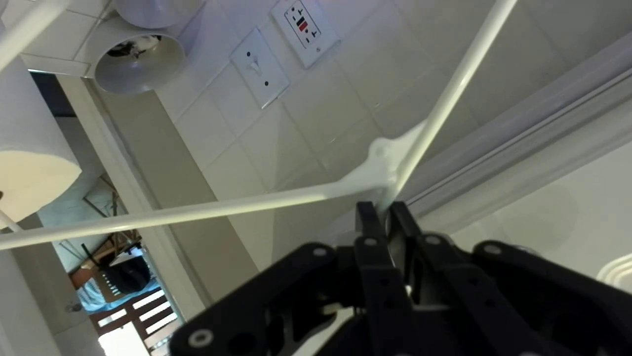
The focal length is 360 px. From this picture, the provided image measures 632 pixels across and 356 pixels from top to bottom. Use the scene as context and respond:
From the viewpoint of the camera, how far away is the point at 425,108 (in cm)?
48.9

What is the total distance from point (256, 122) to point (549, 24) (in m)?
0.426

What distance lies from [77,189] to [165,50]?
2845 millimetres

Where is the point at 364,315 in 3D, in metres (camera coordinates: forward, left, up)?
(0.088, -0.011, -0.033)

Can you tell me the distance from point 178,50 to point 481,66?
47.2 centimetres

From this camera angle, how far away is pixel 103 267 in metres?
3.454

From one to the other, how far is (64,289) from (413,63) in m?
2.920

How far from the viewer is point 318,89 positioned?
1.817ft

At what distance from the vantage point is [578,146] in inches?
7.03

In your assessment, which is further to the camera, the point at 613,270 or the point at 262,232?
the point at 262,232

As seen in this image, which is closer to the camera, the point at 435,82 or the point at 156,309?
the point at 435,82

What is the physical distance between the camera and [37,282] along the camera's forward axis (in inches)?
94.11

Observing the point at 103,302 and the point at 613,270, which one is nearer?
the point at 613,270

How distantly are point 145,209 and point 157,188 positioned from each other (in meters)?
0.052

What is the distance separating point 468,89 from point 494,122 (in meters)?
0.088

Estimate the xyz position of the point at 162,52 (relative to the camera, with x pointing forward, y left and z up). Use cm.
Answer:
(62.7, 27.0, 22.1)

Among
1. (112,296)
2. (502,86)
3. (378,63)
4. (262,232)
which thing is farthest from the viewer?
(112,296)

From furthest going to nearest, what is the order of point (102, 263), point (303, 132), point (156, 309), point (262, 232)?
1. point (156, 309)
2. point (102, 263)
3. point (262, 232)
4. point (303, 132)

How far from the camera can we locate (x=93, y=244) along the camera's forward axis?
3694 mm

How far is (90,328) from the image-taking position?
2529 millimetres

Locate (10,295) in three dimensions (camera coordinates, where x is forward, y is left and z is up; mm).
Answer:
(1251, 1061, -398)

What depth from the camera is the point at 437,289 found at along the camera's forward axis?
4.20 inches

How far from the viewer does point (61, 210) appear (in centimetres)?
305.0
